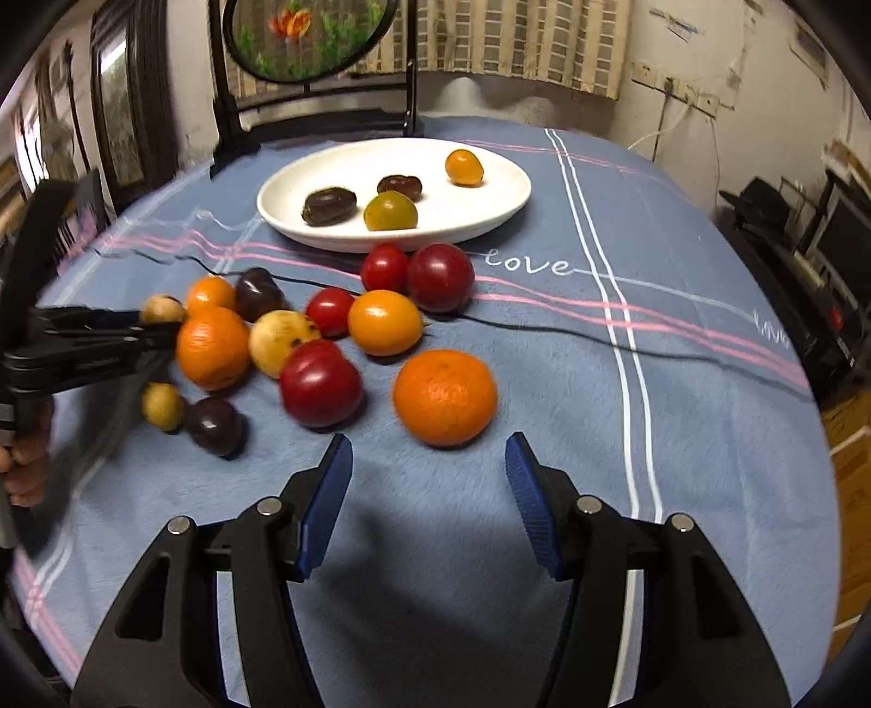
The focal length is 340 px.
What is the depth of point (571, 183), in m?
0.324
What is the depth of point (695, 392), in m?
0.153
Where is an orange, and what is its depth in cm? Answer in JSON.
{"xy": [445, 396], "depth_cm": 13.1}
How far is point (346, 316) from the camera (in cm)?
18.2
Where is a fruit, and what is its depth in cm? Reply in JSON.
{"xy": [162, 309], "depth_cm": 17.8}
